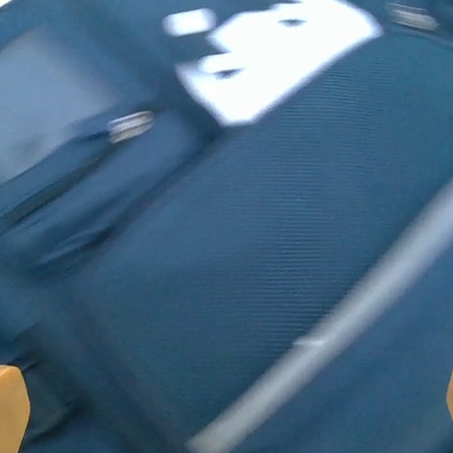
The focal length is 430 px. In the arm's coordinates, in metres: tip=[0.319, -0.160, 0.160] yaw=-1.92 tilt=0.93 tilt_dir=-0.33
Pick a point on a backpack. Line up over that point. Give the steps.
Backpack: at (237, 199)
Where the gripper would land: (245, 414)
Error right in the image: about -0.003 m
Error up in the image: about 0.095 m
Image right, in the arm's axes = (cos(yaw), sin(yaw)) = (cos(-1.92), sin(-1.92)) = (-0.342, -0.940)
Image up, in the arm's axes = (-sin(yaw), cos(yaw)) = (0.940, -0.342)
Move = error right * image right + error up * image up = -0.003 * (-0.342, -0.940) + 0.095 * (0.940, -0.342) = (0.090, -0.030) m
Target = tip + move = (0.319, -0.160) + (0.090, -0.030) = (0.409, -0.190) m
Distance to move = sqrt(0.090^2 + (-0.030)^2) = 0.095 m
Lined up before moving (within 0.02 m)? 0.095 >= 0.02, so no
